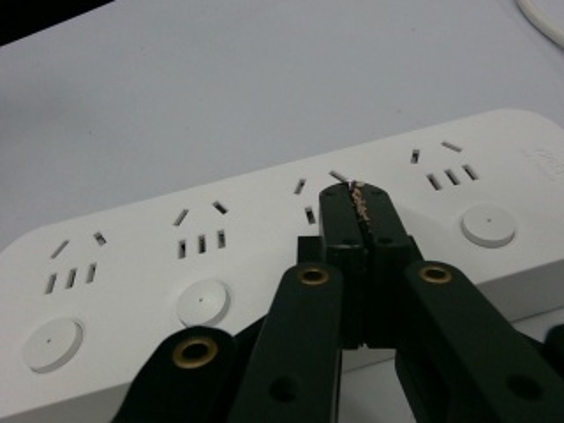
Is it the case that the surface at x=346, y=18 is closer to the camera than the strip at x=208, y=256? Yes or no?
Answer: no
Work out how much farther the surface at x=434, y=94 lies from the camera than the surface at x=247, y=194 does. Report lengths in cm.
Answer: 7.8 cm
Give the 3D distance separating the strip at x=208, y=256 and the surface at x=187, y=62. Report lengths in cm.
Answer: 24.4 cm
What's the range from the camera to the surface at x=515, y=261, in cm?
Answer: 9.5 cm
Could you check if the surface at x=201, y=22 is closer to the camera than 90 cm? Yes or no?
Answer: yes
